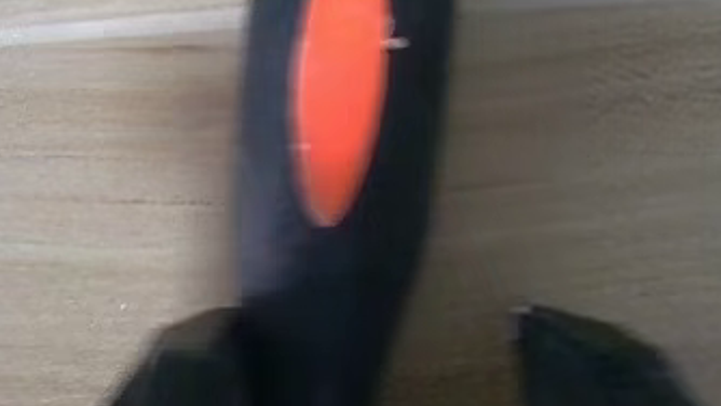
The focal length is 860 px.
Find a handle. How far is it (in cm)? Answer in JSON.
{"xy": [350, 18], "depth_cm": 9.8}
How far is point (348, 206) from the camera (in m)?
0.102
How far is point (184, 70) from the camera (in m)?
0.126
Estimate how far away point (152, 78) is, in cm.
12.7
